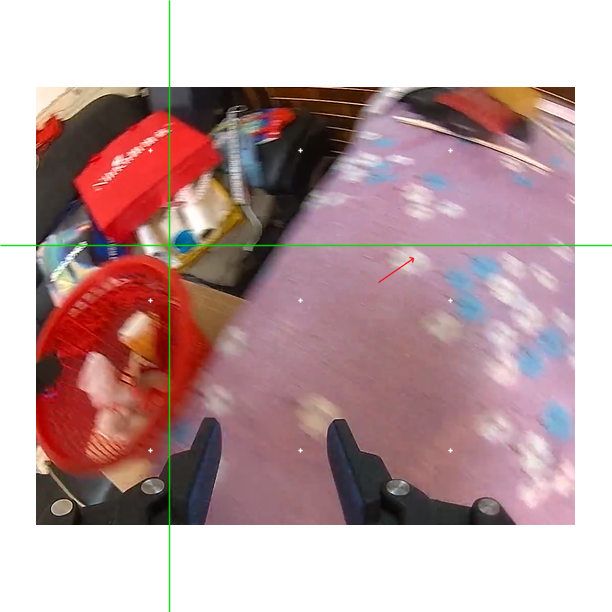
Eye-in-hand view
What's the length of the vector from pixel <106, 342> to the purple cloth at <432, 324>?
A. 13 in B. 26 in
A
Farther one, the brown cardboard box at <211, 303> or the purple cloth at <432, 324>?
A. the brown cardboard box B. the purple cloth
A
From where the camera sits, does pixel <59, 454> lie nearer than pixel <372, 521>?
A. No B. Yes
A
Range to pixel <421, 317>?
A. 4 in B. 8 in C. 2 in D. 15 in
B
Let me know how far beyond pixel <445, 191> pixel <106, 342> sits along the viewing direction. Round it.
2 in
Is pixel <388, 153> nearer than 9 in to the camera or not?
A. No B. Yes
A
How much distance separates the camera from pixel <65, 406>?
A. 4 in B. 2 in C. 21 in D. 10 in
D
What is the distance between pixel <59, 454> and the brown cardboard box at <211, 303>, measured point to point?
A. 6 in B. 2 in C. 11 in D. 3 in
C
